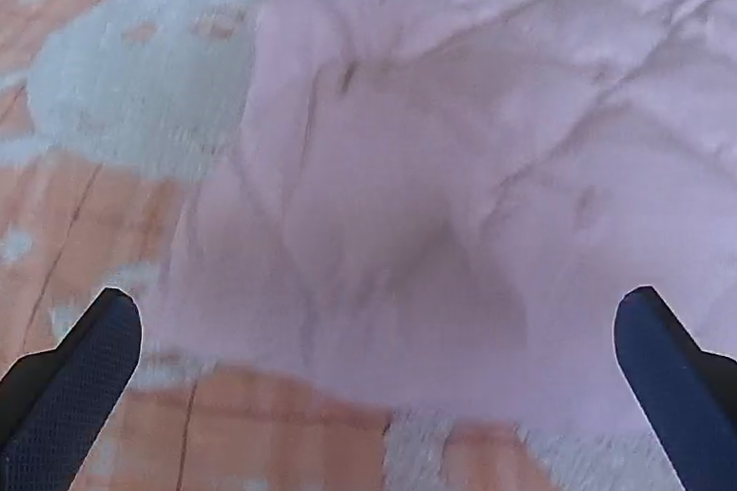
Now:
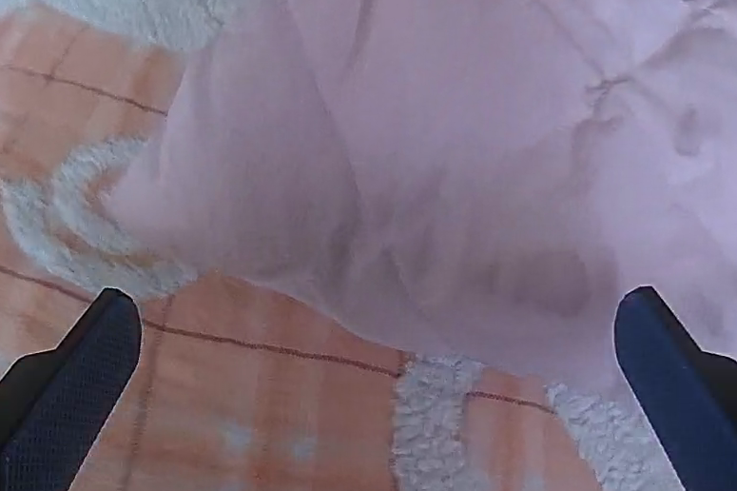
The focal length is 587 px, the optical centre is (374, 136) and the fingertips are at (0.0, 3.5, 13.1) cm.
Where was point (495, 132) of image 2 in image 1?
[415, 235]
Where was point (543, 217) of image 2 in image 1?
[462, 297]
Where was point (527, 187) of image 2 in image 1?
[446, 276]
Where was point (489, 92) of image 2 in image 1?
[412, 203]
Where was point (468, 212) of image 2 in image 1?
[399, 301]
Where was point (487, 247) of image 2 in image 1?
[419, 327]
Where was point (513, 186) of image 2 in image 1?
[434, 276]
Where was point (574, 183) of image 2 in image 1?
[485, 267]
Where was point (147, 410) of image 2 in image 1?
[184, 472]
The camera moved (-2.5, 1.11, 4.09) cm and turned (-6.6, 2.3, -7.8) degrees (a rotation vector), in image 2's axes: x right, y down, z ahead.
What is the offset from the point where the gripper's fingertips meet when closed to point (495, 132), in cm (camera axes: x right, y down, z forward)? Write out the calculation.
Match in image 1: (415, 235)
Lens distortion: small
Without the rotation = (415, 235) rotated by (6.6, -2.3, 7.8) degrees = (382, 170)
Shift in x = 382 − 495 = -113 px
Pixels from centre = 382 − 374 = 8 px
Depth = (focal length × move right − pixels from centre × move ahead) ÷ shift = (587 × (-2.5) − 8 × 4.09) ÷ (-113) = (-1467.5 − 32.72) ÷ (-113) = -1500.22 ÷ (-113) = 13.3 cm
Right of the camera = (x − centre x) × depth ÷ focal length = (495 − 374) × 13.3 ÷ 587 = 2.7 cm
Down from the camera = (y − centre y) × depth ÷ focal length = (132 − 136) × 13.3 ÷ 587 = -0.1 cm
Offset = (right, down, depth) − fingertips = (2.7, -0.1, 13.3) − (0.0, 3.5, 13.1) = (2.7, -3.6, 0.2) cm
Would closing now pinch that exact spot? no
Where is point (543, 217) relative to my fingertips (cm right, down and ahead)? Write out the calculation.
Match in image 1: (462, 297)
Lens distortion: small
Without the rotation = (462, 297) rotated by (6.6, -2.3, 7.8) degrees = (419, 234)
Shift in x = 419 − 543 = -124 px
Pixels from centre = 419 − 374 = 45 px
Depth = (focal length × move right − pixels from centre × move ahead) ÷ shift = (587 × (-2.5) − 45 × 4.09) ÷ (-124) = (-1467.5 − 184.05) ÷ (-124) = -1651.55 ÷ (-124) = 13.3 cm
Right of the camera ≈ 4.0 cm
Down from the camera ≈ 1.9 cm
Offset = (right, down, depth) − fingertips = (4.0, 1.9, 13.3) − (0.0, 3.5, 13.1) = (4.0, -1.6, 0.2) cm
Would closing now pinch that exact spot? maybe
